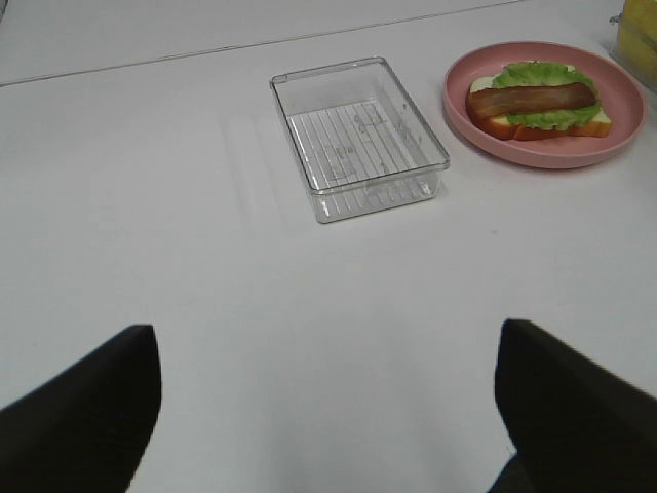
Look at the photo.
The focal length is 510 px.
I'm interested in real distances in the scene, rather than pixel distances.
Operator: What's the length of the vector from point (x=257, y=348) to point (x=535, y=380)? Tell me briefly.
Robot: 0.31 m or so.
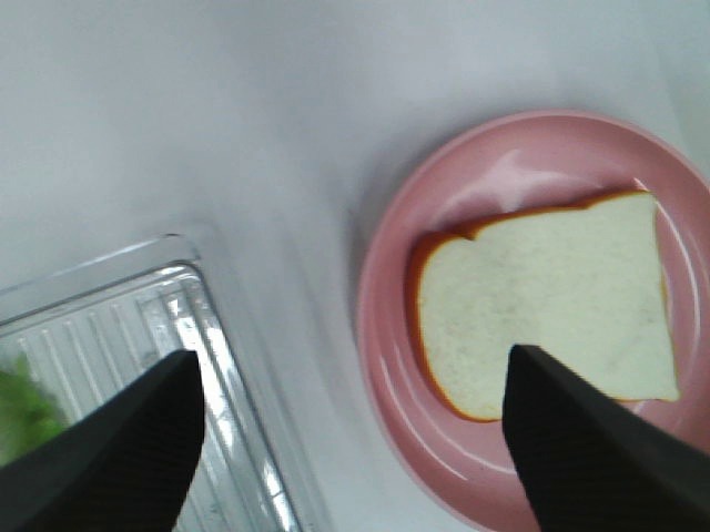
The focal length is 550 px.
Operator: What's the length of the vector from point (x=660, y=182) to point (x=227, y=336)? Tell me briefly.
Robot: 0.23 m or so.
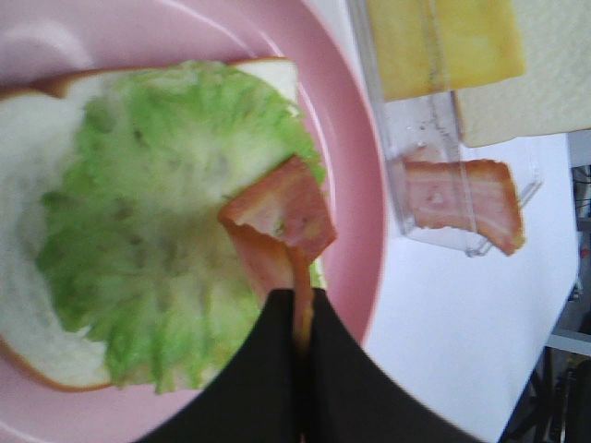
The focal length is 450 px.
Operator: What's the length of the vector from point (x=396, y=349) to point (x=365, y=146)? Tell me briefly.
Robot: 0.15 m or so.
